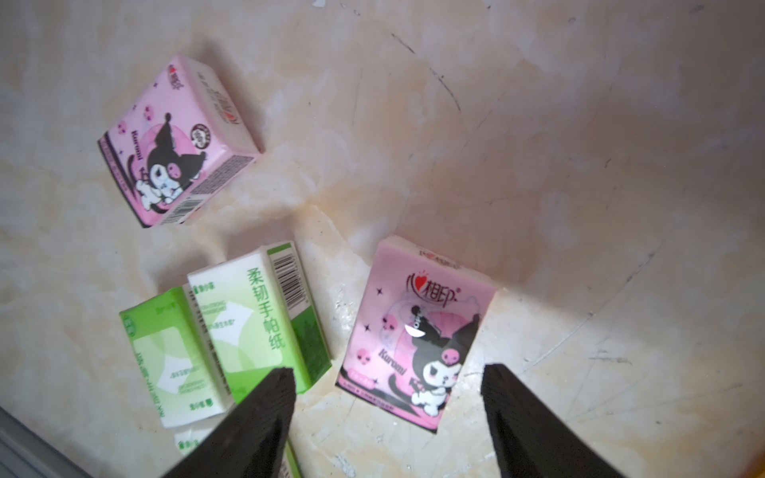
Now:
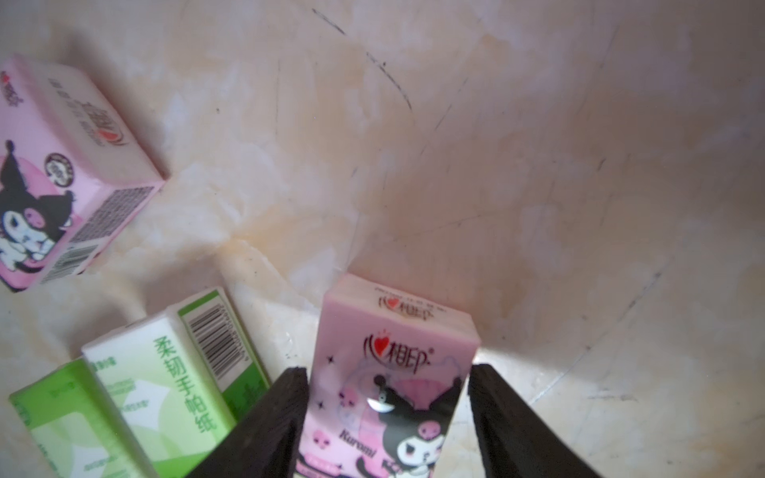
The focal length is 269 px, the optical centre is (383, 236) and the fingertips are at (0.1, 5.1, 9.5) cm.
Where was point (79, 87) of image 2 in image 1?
[212, 80]
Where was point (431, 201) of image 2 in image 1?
[469, 183]
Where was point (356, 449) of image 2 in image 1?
[390, 367]
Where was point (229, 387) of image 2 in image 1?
[295, 318]
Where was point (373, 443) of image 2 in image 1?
[404, 363]
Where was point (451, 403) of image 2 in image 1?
[470, 336]
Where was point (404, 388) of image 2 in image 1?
[434, 318]
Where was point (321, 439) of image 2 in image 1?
[364, 356]
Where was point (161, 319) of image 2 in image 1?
[255, 254]
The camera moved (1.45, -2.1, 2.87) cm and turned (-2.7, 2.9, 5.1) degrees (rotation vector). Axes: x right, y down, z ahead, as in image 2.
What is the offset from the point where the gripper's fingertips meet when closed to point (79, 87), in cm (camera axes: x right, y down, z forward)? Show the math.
In image 1: (212, 80)
Lens distortion: small
Corrected for the turn = (212, 80) rotated by (2.7, -2.9, -5.1) degrees = (172, 74)
Disparity in x = 172 - 79 = 93 px
Pixels from centre = 172 - 383 = -211 px
Depth = (focal length · move right - pixels from centre · move ahead) / disparity = (269 · 1.45 - (-211) · 2.87) / 93 = (390.05 - (-605.57)) / 93 = 995.62 / 93 = 10.7 cm
Right of the camera ≈ -12.2 cm
Down from the camera ≈ -5.5 cm
From the fingertips = (right, down, depth) - fingertips = (-12.2, -5.5, 10.7) - (0.1, 5.1, 9.5) = (-12.3, -10.6, 1.2) cm
If I closed now, would that point be between the fingertips? no
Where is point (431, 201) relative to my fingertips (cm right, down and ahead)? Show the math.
In image 1: (469, 183)
Lens distortion: small
Corrected for the turn = (469, 183) rotated by (2.7, -2.9, -5.1) degrees = (450, 164)
Disparity in y = 164 - 201 = -37 px
Pixels from centre = 164 - 236 = -72 px
Depth = (focal length · move down - pixels from centre · move ahead) / disparity = (269 · (-2.1) - (-72) · 2.87) / (-37) = (-564.9 - (-206.64)) / (-37) = -358.26 / (-37) = 9.7 cm
Right of the camera = (x - centre x) · depth / focal length = (431 - 383) · 9.7 / 269 = 1.7 cm
Down from the camera = (y - centre y) · depth / focal length = (201 - 236) · 9.7 / 269 = -1.3 cm
From the fingertips = (right, down, depth) - fingertips = (1.7, -1.3, 9.7) - (0.1, 5.1, 9.5) = (1.6, -6.4, 0.2) cm
If I closed now, would that point be between the fingertips? no
